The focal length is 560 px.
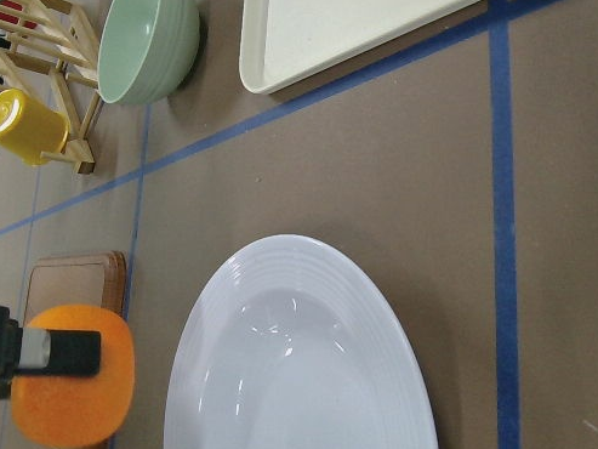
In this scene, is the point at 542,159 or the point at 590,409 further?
the point at 542,159

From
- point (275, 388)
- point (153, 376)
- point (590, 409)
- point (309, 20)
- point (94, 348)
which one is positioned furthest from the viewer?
point (153, 376)

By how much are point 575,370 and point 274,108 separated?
0.26m

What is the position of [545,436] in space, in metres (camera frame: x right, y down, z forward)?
(0.095, 0.082, 0.217)

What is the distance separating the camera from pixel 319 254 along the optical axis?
281 millimetres

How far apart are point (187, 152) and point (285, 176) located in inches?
5.99

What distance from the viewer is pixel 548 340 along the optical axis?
0.726 ft

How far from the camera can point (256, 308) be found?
331 mm

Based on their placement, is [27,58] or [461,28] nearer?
[461,28]

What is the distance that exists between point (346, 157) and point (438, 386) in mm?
139

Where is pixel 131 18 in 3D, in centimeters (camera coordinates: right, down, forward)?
(-16.3, -20.1, 54.2)

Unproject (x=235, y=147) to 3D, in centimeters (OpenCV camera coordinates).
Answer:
(-4.8, -5.9, 42.9)

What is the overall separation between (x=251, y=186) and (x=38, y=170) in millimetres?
613

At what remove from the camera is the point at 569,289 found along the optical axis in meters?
0.22

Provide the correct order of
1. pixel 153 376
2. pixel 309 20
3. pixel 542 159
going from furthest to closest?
pixel 153 376 > pixel 309 20 > pixel 542 159

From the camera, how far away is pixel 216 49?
47.8 centimetres

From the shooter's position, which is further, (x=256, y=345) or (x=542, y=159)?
(x=256, y=345)

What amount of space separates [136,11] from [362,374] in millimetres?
427

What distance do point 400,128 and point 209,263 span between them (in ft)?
0.66

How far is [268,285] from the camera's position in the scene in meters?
0.32

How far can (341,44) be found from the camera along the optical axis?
1.122 feet

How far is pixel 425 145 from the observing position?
284 millimetres

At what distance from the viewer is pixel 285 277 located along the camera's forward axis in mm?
305
